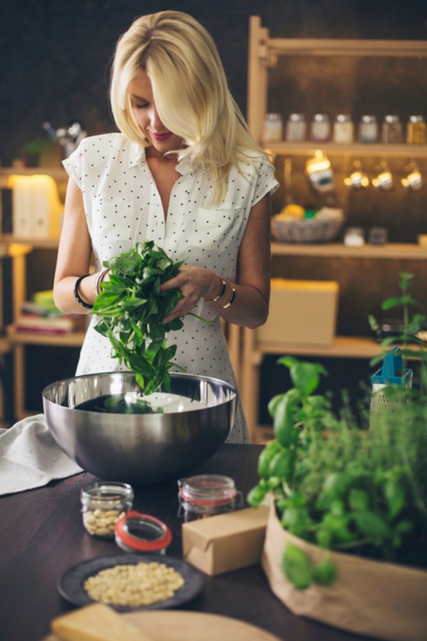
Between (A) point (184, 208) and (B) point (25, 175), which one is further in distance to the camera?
(B) point (25, 175)

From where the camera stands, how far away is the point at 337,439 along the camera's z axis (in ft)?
3.06

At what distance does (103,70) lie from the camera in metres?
4.06

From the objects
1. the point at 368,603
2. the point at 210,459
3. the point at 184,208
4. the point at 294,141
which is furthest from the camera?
the point at 294,141

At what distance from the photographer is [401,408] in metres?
0.97

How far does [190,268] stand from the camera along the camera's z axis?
1558 mm

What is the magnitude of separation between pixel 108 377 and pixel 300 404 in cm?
51

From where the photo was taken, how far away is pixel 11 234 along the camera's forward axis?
13.2 feet

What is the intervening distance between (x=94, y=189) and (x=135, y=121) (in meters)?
0.19

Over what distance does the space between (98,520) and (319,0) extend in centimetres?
333

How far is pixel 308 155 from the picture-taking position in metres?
3.87

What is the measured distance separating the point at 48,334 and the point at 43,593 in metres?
3.07

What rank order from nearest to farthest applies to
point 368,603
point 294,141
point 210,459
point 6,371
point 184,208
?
point 368,603 → point 210,459 → point 184,208 → point 294,141 → point 6,371

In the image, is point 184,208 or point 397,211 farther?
point 397,211

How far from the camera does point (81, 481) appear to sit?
132 centimetres

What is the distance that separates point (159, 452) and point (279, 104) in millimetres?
2994

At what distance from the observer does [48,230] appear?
12.7 feet

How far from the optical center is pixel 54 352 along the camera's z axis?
4286 millimetres

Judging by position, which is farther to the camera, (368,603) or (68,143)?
(68,143)

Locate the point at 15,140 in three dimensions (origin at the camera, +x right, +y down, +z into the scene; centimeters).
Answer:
(-107, -97, 411)

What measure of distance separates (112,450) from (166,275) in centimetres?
31

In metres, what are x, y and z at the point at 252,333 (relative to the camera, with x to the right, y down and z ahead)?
(0.19, 0.06, 3.63)

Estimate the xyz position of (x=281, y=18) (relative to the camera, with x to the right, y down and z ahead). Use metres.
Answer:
(0.34, -1.51, 3.80)
